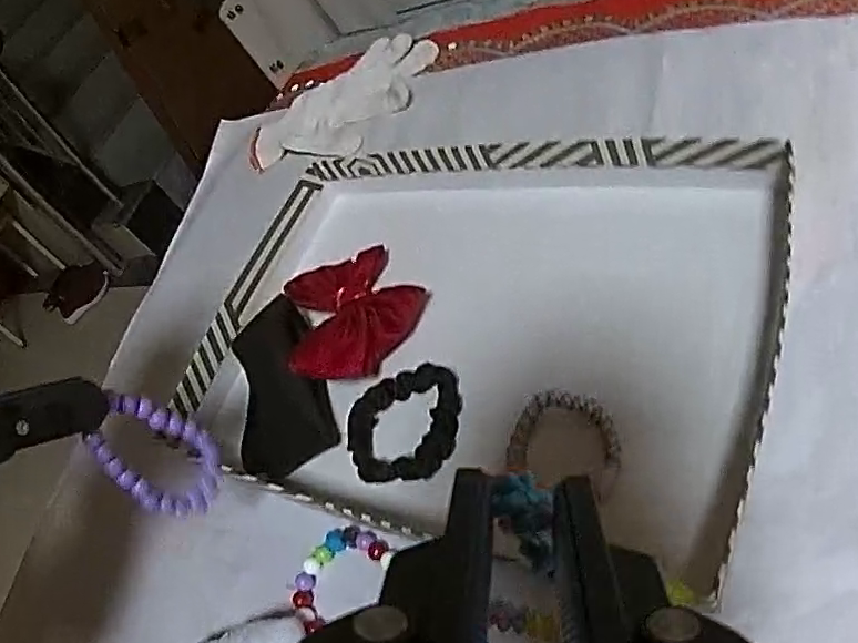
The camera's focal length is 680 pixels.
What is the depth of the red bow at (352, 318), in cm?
37.8
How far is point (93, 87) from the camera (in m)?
2.219
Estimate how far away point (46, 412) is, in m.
0.198
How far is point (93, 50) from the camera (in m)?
2.359
